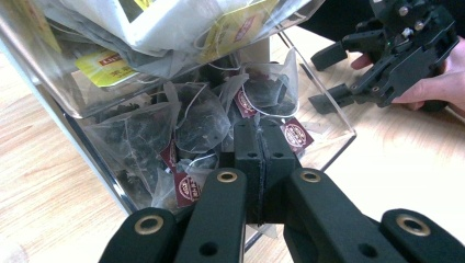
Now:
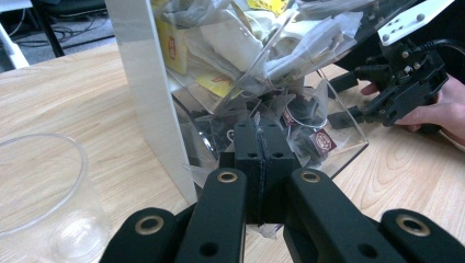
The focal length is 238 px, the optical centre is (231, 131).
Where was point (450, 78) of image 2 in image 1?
[460, 40]
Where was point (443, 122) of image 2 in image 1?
[452, 97]
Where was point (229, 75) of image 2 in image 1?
[113, 49]
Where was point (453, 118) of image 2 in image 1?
[464, 92]
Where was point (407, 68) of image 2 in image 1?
[406, 31]
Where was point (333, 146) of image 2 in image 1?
[310, 141]
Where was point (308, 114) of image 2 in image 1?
[272, 100]
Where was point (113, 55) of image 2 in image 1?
hidden
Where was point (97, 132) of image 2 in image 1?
[27, 137]
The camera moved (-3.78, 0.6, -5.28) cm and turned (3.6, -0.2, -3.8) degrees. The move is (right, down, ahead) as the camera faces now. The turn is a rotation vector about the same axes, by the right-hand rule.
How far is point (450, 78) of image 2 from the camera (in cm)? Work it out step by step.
In image 1: (460, 40)
Lens distortion: small
Without the rotation = (460, 40) rotated by (-3.6, 0.2, 3.8) degrees = (462, 71)
Parallax in x = 462 - 450 = 12 px
Pixels from centre = 462 - 231 = 231 px
Depth = (focal length · move right - pixels from centre · move ahead) / parallax = (238 · (-3.78) - 231 · (-5.28)) / 12 = (-899.64 - (-1219.68)) / 12 = 320.04 / 12 = 26.7 cm
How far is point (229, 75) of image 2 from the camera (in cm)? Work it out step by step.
In image 1: (113, 49)
Lens distortion: small
Without the rotation = (113, 49) rotated by (-3.6, 0.2, 3.8) degrees = (121, 58)
Parallax in x = 121 - 229 = -108 px
Pixels from centre = 121 - 231 = -110 px
Depth = (focal length · move right - pixels from centre · move ahead) / parallax = (238 · (-3.78) - (-110) · (-5.28)) / (-108) = (-899.64 - 580.8) / (-108) = -1480.44 / (-108) = 13.7 cm
